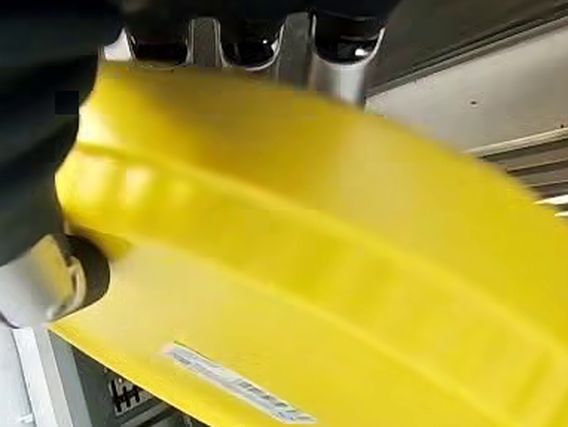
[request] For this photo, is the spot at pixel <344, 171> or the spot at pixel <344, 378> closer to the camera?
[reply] The spot at pixel <344, 171> is closer.
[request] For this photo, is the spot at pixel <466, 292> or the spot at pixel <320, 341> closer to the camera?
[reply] The spot at pixel <466, 292> is closer.
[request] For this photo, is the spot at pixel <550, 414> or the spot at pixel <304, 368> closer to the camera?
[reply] The spot at pixel <550, 414> is closer.
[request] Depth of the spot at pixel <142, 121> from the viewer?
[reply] Looks like 3.6 in.
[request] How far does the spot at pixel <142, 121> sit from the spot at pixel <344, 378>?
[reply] Roughly 3.7 in in a straight line.
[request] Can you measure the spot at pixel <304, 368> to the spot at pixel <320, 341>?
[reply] About 0.9 in apart.
